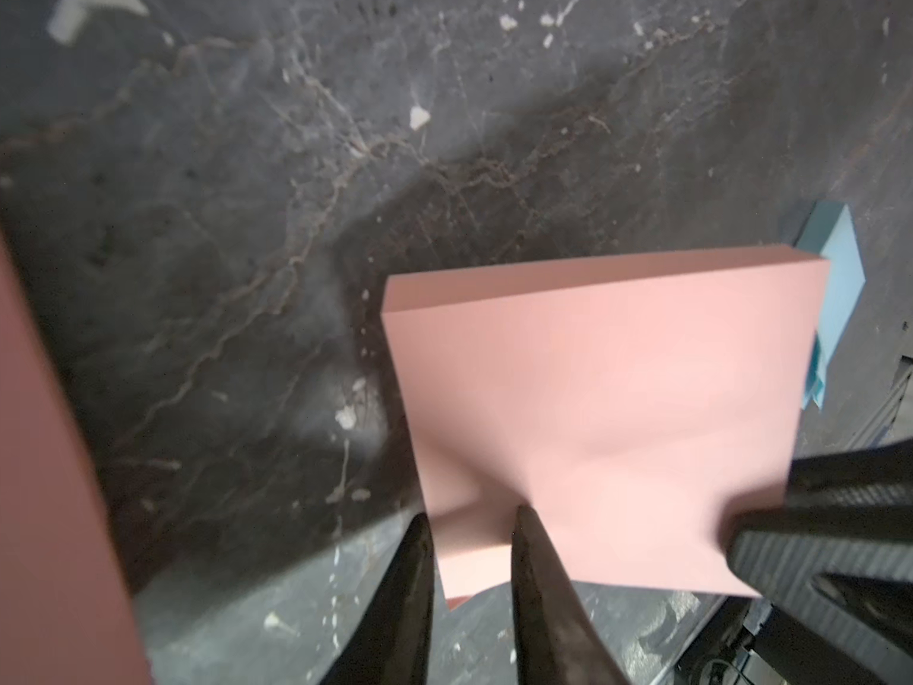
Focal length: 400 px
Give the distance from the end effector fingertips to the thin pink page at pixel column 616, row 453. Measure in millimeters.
40mm

